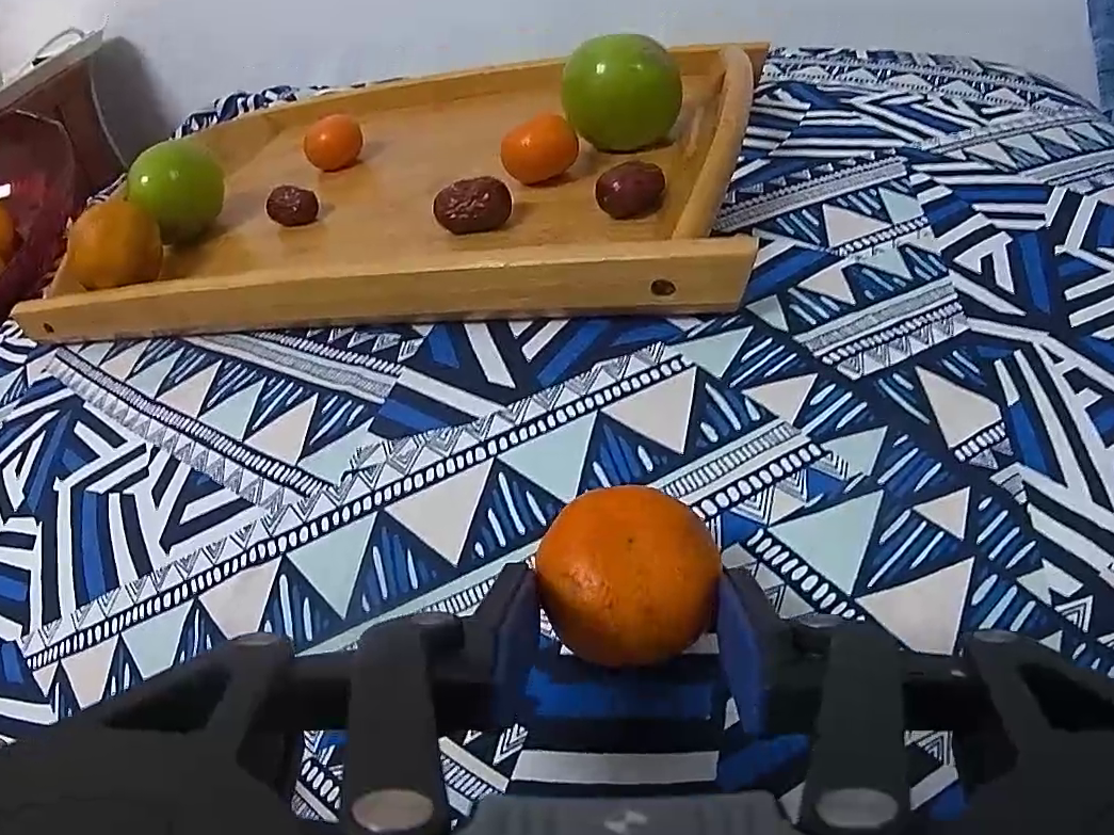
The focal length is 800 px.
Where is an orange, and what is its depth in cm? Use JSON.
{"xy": [628, 572], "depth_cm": 13.4}
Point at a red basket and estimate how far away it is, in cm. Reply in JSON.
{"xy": [15, 170], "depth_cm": 46.4}
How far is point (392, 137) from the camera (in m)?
0.441
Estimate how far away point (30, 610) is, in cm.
21.4
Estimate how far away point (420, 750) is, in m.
0.066
